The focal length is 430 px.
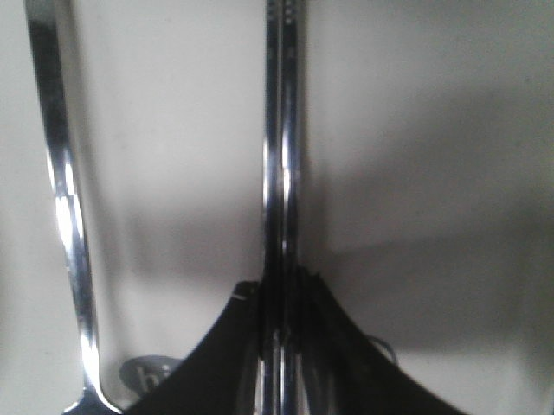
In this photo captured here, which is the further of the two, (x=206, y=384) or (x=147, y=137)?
(x=147, y=137)

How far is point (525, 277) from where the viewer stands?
119mm

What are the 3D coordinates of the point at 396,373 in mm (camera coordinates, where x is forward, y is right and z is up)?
(71, 20, -29)

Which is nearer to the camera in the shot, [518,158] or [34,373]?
[518,158]

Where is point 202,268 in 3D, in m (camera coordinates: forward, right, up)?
(0.126, -0.021, -0.021)

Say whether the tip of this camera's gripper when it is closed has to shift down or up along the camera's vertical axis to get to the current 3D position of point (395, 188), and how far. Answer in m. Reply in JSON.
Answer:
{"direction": "up", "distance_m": 0.035}

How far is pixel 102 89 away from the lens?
0.372ft

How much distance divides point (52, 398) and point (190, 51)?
0.122 metres

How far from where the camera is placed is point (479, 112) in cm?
10.8

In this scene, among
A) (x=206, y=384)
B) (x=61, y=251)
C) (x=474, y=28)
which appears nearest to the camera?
(x=206, y=384)

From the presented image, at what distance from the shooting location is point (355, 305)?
0.126m

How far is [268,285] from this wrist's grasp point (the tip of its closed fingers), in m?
0.012

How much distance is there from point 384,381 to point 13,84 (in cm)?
11.5

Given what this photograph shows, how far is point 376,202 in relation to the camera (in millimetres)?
117

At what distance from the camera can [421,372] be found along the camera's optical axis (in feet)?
0.428

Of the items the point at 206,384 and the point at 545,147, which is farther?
the point at 545,147

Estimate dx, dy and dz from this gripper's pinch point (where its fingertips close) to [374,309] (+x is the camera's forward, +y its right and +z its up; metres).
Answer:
(0.009, 0.026, -0.001)

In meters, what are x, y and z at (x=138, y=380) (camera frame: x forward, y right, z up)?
(0.139, -0.044, -0.059)

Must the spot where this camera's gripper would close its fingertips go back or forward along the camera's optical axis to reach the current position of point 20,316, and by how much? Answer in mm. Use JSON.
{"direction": "forward", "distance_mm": 18}

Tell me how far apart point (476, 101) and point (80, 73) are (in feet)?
0.333

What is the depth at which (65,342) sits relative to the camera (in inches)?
5.38

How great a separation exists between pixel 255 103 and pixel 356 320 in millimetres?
70

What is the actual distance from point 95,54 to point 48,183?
0.128 feet

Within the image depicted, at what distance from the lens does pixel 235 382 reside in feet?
0.228

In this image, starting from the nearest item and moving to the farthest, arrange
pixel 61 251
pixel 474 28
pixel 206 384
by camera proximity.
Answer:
pixel 206 384 → pixel 474 28 → pixel 61 251

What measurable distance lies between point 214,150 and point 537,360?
0.112 m

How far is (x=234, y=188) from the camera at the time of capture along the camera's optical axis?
119 millimetres
